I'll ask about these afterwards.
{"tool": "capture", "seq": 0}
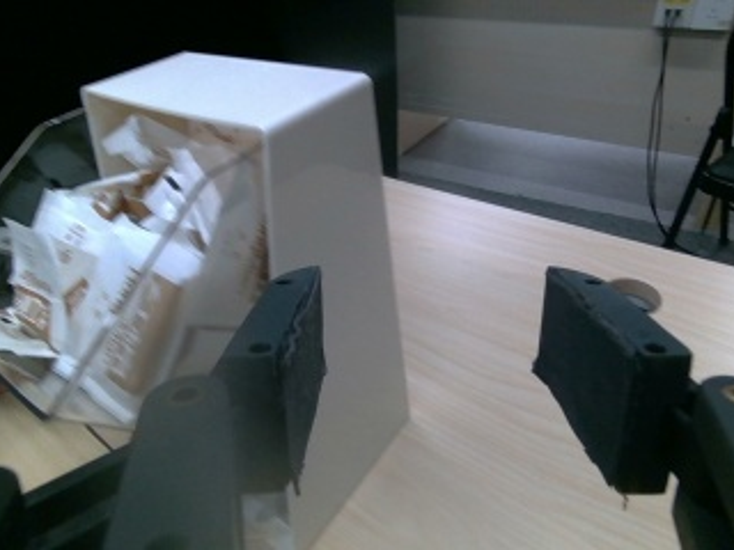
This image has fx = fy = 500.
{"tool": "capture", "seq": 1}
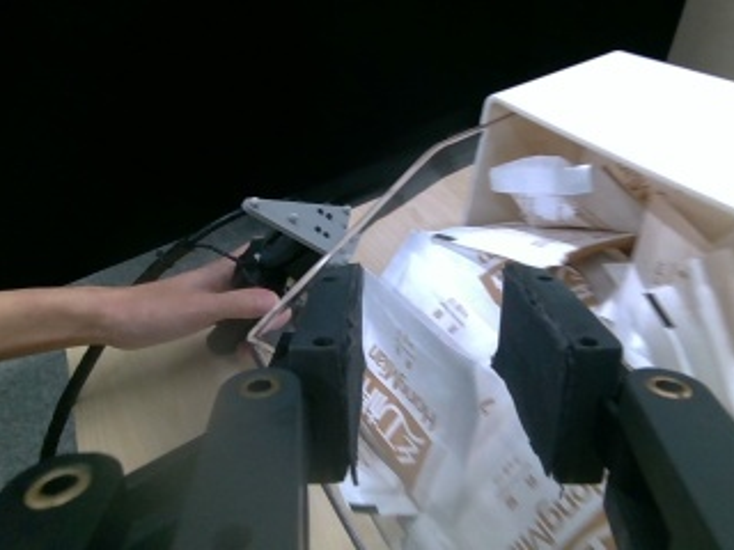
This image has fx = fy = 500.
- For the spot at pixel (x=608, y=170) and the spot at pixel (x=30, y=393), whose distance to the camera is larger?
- the spot at pixel (x=30, y=393)
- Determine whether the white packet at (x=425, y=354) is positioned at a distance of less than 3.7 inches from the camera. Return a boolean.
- false
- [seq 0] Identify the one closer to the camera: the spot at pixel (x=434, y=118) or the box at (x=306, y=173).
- the box at (x=306, y=173)
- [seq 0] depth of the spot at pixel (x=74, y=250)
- approx. 9.1 inches
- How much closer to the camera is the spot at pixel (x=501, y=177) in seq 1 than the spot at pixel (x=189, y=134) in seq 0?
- 2.7 inches
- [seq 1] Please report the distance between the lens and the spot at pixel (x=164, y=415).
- approx. 15.7 inches
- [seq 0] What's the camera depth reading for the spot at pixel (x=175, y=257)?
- approx. 7.3 inches
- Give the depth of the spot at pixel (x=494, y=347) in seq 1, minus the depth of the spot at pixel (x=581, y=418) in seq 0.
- 2.5 inches
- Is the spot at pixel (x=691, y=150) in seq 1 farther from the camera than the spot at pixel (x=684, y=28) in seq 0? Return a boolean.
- false
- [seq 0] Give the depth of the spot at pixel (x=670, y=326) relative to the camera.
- approx. 16.0 inches
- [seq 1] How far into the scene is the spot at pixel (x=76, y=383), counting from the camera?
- approx. 16.5 inches
